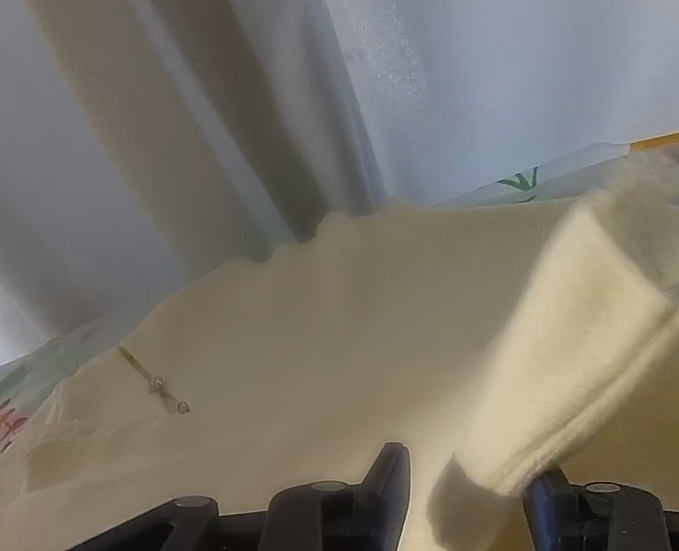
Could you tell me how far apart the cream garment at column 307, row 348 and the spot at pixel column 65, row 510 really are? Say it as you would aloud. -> Thirteen centimetres.
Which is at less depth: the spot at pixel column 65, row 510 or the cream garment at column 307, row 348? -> The spot at pixel column 65, row 510.
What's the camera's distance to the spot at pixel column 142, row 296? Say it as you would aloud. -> Forty-three centimetres.
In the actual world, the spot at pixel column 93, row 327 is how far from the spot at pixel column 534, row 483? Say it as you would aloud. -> Thirty-nine centimetres.
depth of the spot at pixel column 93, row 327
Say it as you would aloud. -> Forty-three centimetres.
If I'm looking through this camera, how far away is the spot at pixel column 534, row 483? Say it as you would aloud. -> Eleven centimetres.
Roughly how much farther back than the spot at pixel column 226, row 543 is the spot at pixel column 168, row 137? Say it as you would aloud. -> Twenty-eight centimetres.
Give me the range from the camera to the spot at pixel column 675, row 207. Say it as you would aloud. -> Twenty-four centimetres.
